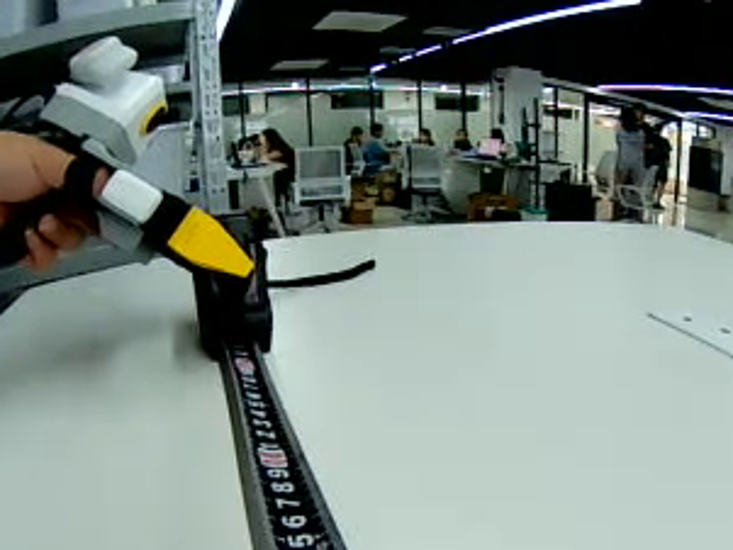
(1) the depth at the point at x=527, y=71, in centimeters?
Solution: 581.7 cm
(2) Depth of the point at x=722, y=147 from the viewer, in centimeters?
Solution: 527.3 cm
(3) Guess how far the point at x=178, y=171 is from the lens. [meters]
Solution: 1.256 m
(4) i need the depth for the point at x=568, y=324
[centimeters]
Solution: 35.4 cm
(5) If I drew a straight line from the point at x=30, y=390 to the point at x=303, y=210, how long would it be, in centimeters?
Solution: 435.2 cm
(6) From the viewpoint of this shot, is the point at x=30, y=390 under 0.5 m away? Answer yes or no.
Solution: yes
